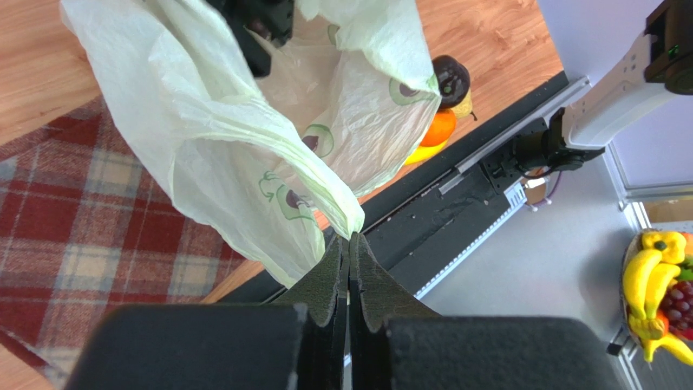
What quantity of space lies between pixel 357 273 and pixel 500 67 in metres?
0.665

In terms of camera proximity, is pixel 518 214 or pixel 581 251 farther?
pixel 581 251

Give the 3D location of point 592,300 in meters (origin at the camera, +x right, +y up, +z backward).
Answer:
(0.495, -0.211, -0.716)

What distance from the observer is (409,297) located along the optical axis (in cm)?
8.6

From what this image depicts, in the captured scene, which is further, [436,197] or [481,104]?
[481,104]

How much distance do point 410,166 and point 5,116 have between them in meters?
0.460

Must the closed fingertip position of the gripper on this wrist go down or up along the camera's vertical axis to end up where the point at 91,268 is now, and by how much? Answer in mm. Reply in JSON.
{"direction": "down", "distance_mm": 48}

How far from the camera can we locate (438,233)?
0.544m

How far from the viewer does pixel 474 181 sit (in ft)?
1.935

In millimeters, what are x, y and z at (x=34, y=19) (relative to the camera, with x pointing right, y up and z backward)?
(-309, 175, -340)

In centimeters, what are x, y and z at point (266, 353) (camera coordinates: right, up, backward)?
(-0.8, -1.4, -3.2)

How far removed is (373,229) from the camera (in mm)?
497

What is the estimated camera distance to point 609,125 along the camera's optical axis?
0.430 meters

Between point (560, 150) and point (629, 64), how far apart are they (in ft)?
0.606

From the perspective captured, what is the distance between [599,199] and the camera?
2.479 ft

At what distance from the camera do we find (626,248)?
78.3 cm

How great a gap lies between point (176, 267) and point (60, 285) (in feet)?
0.314

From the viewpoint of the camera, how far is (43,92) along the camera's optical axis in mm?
338

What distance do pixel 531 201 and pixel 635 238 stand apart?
0.346m

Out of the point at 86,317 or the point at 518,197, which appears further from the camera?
the point at 518,197

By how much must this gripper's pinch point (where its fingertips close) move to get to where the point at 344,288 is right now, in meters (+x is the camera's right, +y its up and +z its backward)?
(-0.001, -0.005, 0.056)

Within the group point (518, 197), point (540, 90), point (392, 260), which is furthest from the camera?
point (540, 90)

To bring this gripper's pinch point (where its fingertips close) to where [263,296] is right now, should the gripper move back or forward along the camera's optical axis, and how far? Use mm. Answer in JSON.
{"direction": "forward", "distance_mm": 276}

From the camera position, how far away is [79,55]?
0.354 meters

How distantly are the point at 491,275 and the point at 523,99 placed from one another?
0.347 metres

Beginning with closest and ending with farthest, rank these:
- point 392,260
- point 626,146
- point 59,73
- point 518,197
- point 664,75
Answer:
point 664,75
point 59,73
point 392,260
point 518,197
point 626,146

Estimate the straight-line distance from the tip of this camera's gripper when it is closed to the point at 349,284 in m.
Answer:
0.052
